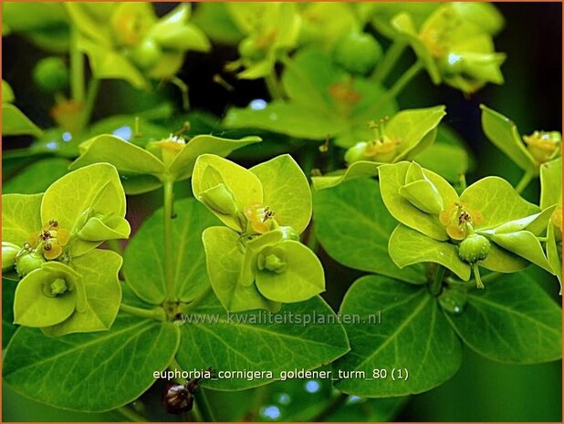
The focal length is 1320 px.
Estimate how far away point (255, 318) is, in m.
0.198
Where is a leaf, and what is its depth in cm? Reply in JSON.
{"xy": [258, 341], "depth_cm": 19.6}
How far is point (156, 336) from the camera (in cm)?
19.9
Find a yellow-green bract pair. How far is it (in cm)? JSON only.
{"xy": [461, 222], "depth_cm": 19.0}
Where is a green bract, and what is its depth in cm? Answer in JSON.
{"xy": [154, 157], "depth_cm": 19.7}
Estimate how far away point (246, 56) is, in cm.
25.6
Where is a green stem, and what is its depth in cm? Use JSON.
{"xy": [169, 241], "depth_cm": 19.9}
